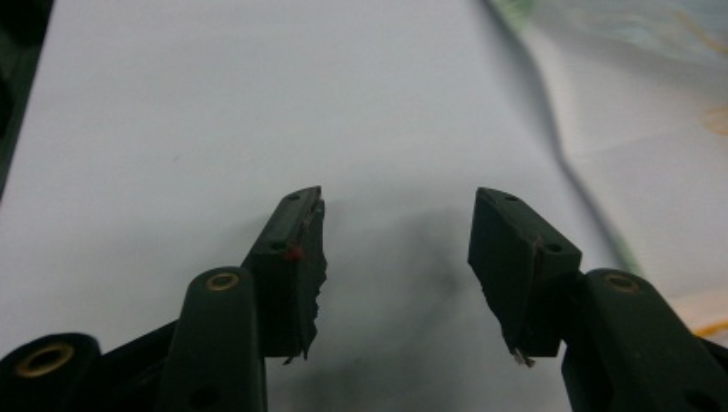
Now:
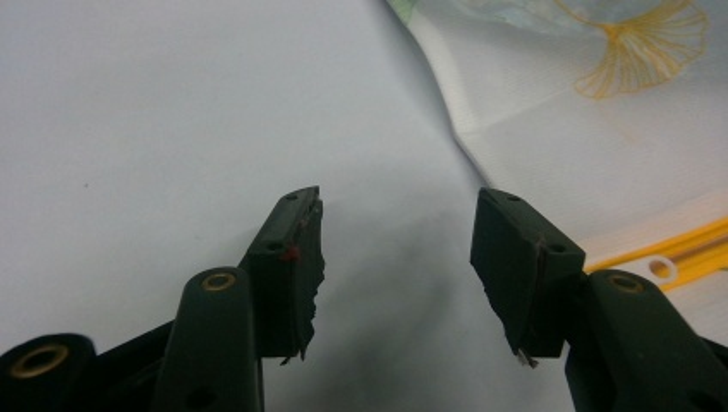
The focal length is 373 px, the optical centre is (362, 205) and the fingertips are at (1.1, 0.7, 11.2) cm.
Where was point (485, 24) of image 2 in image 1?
[605, 42]
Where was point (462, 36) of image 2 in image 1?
[580, 52]
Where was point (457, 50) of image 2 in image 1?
[572, 66]
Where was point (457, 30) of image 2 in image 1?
[574, 44]
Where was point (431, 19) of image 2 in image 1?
[545, 31]
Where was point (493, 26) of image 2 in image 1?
[615, 45]
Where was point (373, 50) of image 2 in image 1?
[476, 57]
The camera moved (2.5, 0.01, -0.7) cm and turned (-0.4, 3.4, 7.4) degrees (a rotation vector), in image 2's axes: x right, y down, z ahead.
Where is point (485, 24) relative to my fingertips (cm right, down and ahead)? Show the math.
In image 1: (605, 42)
Lens distortion: small
With the camera's turn undone = (605, 42) rotated by (0.4, -3.4, -7.4) degrees = (553, 17)
Disparity in x = 553 - 485 = 68 px
Pixels from centre = 553 - 362 = 191 px
Depth = (focal length * move right - pixels from centre * move ahead) / disparity = (373 * 2.5 - 191 * (-0.7)) / 68 = (932.5 - (-133.7)) / 68 = 1066.2 / 68 = 15.7 cm
Right of the camera = (x - centre x) * depth / focal length = (485 - 362) * 15.7 / 373 = 5.2 cm
Down from the camera = (y - centre y) * depth / focal length = (24 - 205) * 15.7 / 373 = -7.6 cm
From the fingertips = (right, down, depth) - fingertips = (5.2, -7.6, 15.7) - (1.1, 0.7, 11.2) = (4.1, -8.3, 4.5) cm
Would the fingertips close on that exact spot? no
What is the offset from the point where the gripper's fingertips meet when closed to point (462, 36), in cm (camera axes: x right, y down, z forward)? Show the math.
In image 1: (580, 52)
Lens distortion: small
With the camera's turn undone = (580, 52) rotated by (0.4, -3.4, -7.4) degrees = (531, 29)
Disparity in x = 531 - 462 = 69 px
Pixels from centre = 531 - 362 = 169 px
Depth = (focal length * move right - pixels from centre * move ahead) / disparity = (373 * 2.5 - 169 * (-0.7)) / 69 = (932.5 - (-118.3)) / 69 = 1050.8 / 69 = 15.2 cm
Right of the camera = (x - centre x) * depth / focal length = (462 - 362) * 15.2 / 373 = 4.1 cm
Down from the camera = (y - centre y) * depth / focal length = (36 - 205) * 15.2 / 373 = -6.9 cm
From the fingertips = (right, down, depth) - fingertips = (4.1, -6.9, 15.2) - (1.1, 0.7, 11.2) = (3.0, -7.6, 4.0) cm
Would the fingertips close on that exact spot? no
